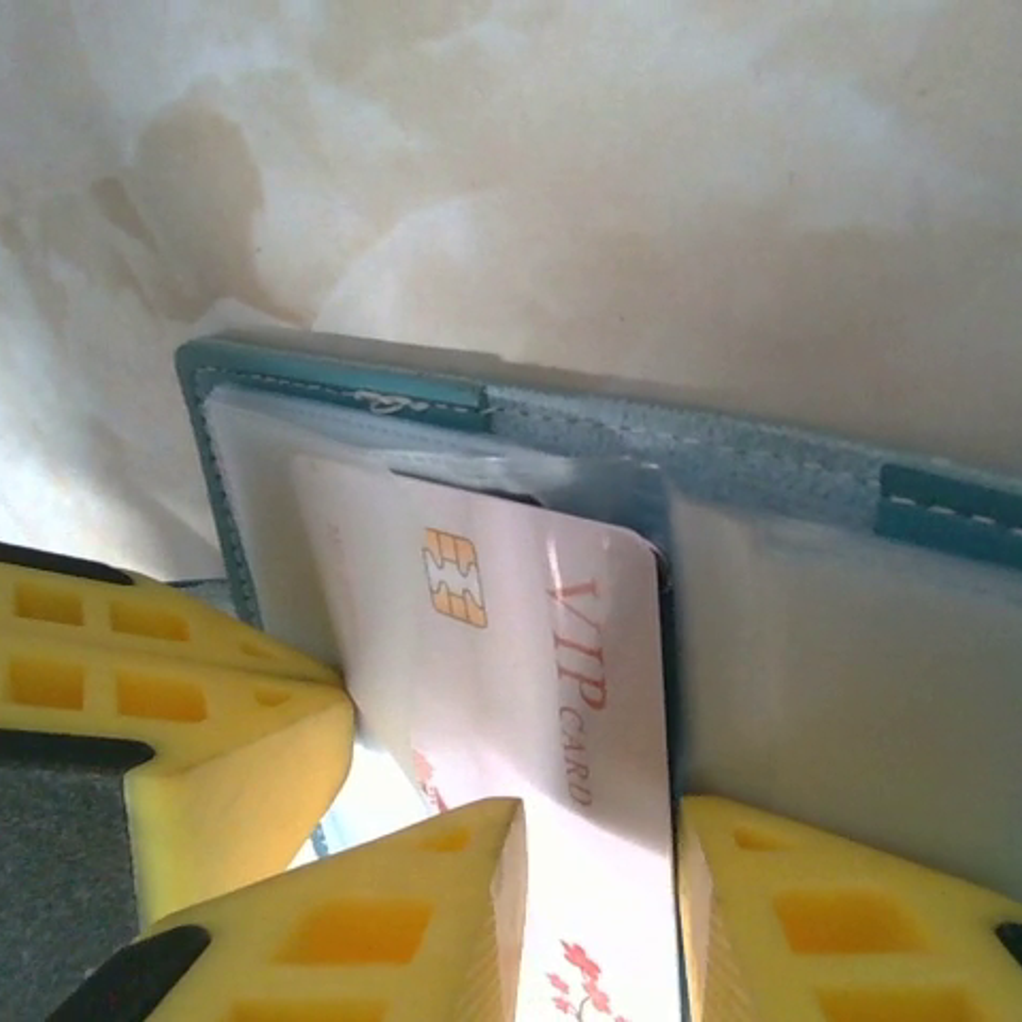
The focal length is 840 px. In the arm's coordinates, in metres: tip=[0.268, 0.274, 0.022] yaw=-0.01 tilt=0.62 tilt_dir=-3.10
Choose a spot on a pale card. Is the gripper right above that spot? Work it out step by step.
Pale card: pixel (535, 639)
Going straight down, the gripper lands at: (620, 818)
Offset right in the image ≈ -0.011 m
Offset up in the image ≈ 0.019 m
Image right, in the arm's axes = (cos(yaw), sin(yaw)) = (cos(-0.01), sin(-0.01)) = (1.000, -0.010)
Image up, in the arm's axes = (-sin(yaw), cos(yaw)) = (0.010, 1.000)
Move = offset right · image right + offset up · image up = -0.011 · (1.000, -0.010) + 0.019 · (0.010, 1.000) = (-0.011, 0.019) m
Target = tip + move = (0.268, 0.274) + (-0.011, 0.019) = (0.257, 0.293) m
Distance to move = √((-0.011)² + 0.019²) = 0.022 m
Lined up (within 0.02 m)? 0.022 ≥ 0.02, so no
